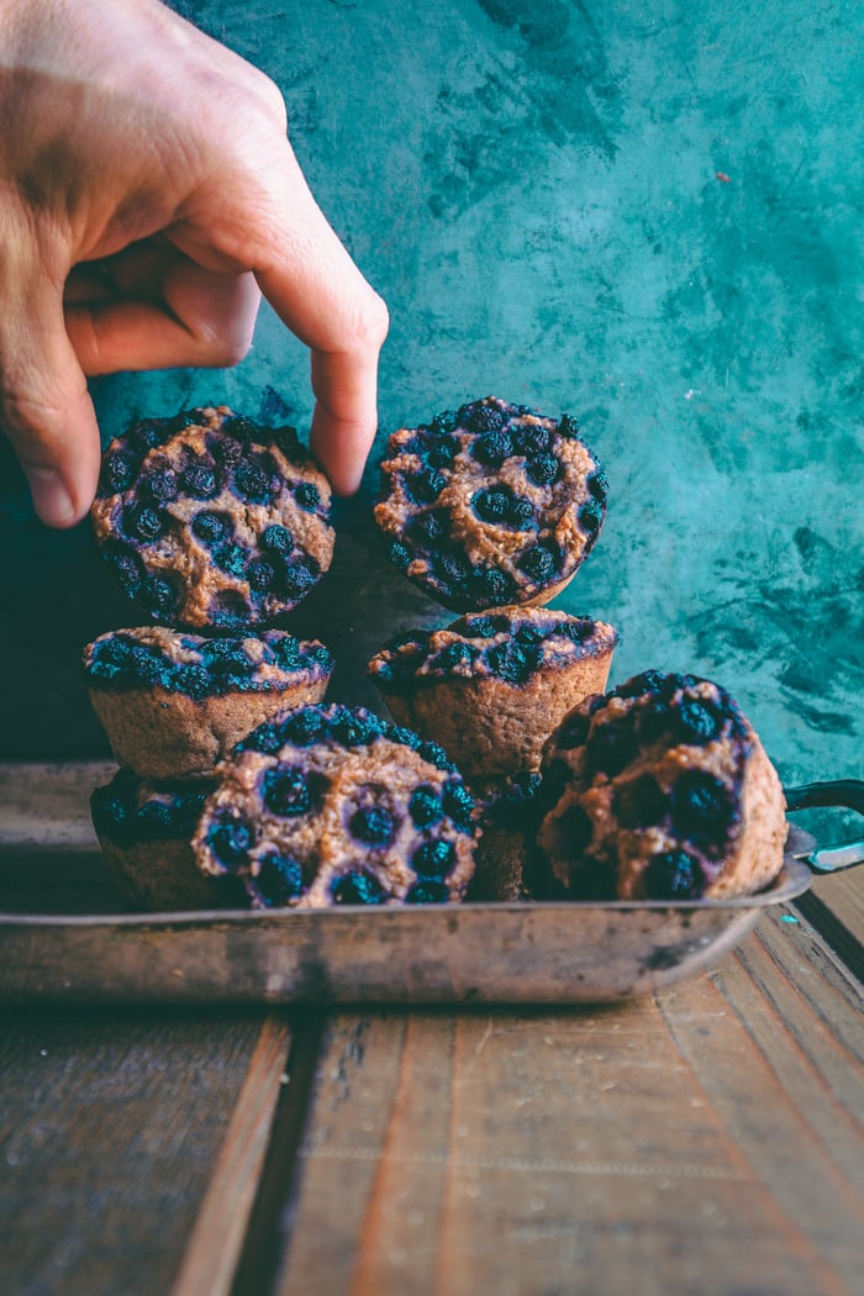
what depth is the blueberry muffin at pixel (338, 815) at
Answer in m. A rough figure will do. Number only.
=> 0.28
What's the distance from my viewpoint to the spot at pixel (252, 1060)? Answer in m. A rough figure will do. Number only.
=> 0.26
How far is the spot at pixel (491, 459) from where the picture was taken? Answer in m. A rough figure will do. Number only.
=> 0.36
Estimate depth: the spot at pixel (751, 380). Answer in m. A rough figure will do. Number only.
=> 0.41
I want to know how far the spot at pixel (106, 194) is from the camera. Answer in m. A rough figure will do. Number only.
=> 0.29
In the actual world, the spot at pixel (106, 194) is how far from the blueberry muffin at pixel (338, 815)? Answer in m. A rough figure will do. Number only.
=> 0.17
